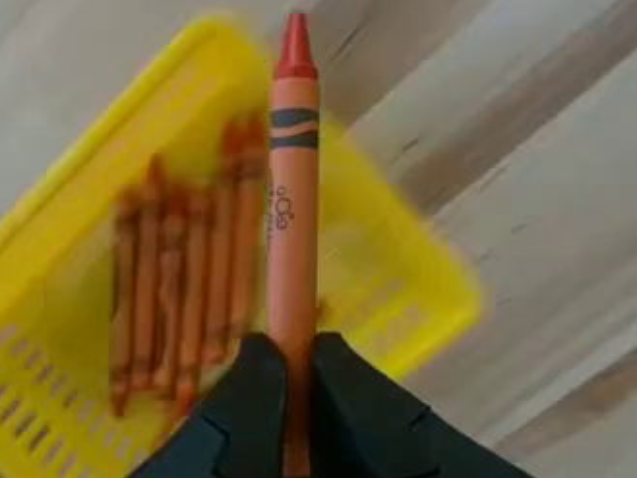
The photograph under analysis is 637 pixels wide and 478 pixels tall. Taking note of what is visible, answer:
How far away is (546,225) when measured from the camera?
0.780ft

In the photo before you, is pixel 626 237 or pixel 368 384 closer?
pixel 368 384

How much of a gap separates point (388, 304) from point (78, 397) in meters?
0.126

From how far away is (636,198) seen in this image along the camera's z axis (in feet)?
0.774

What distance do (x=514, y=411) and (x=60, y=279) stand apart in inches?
7.25

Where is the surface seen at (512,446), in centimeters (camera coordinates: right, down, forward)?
(7.6, 8.2, 25.7)

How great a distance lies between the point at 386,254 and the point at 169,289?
0.266ft

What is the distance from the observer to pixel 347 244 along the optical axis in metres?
0.233

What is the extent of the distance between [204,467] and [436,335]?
13.1 cm

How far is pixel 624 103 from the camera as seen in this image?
22.9 centimetres

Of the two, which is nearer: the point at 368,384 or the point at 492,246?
the point at 368,384

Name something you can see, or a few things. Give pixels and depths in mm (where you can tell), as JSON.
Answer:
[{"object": "orange crayon", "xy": [283, 196]}, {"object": "yellow tray", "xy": [10, 397], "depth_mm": 212}]

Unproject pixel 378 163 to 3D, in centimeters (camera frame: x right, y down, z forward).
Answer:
(2.1, -2.7, 23.1)

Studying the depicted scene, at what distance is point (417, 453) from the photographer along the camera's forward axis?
6.6 centimetres

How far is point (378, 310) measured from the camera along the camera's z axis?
8.88 inches

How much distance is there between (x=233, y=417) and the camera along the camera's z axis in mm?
71

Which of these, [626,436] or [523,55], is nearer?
[523,55]

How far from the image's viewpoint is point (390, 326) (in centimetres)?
20.9
